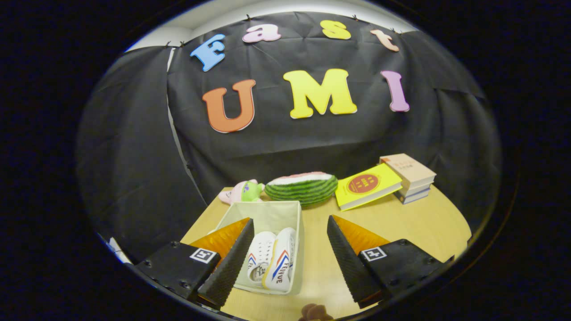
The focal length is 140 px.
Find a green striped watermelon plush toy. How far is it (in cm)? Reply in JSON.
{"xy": [308, 187], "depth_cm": 49.6}
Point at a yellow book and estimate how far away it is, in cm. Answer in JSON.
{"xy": [371, 184], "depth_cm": 50.2}
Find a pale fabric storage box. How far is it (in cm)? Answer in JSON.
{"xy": [276, 215], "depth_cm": 34.8}
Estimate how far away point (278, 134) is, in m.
0.736
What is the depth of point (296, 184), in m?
0.501
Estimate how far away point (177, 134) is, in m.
0.744
